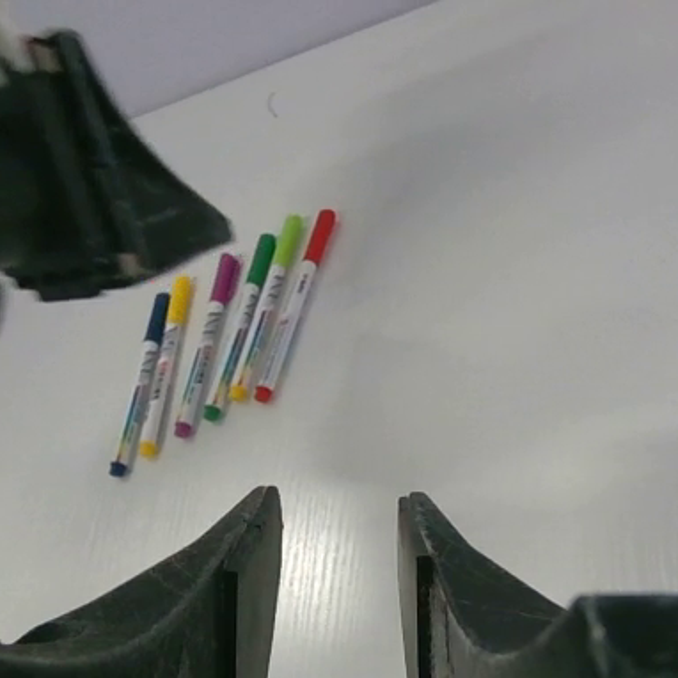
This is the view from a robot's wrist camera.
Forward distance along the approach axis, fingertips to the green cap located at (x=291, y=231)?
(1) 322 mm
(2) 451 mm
(1)
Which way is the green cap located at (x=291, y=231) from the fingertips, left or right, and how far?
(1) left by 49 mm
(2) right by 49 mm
(1)
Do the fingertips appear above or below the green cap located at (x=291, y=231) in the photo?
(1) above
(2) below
(2)
